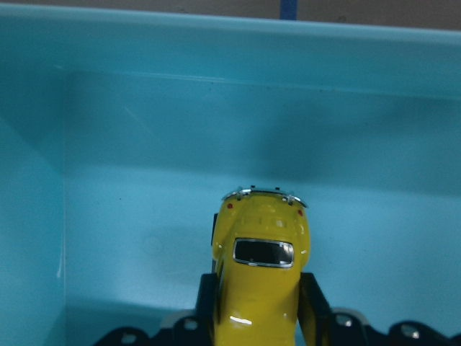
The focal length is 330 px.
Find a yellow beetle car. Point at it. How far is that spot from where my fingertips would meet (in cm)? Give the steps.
Where the fingertips would meet: pixel (257, 296), depth ≈ 16.0 cm
Yellow beetle car: pixel (261, 238), depth ≈ 14.3 cm
Forward = object depth − fingertip depth = 14.3 − 16.0 = -1.7 cm
Right of the fingertips ≈ 0.1 cm
Down from the fingertips ≈ -3.1 cm
Straight-line distance = √(forward² + right² + down²) = √((-1.7)² + 0.1² + (-3.1)²) = 3.5 cm
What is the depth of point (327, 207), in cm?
21.4
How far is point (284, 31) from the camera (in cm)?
10.5
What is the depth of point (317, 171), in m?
0.211
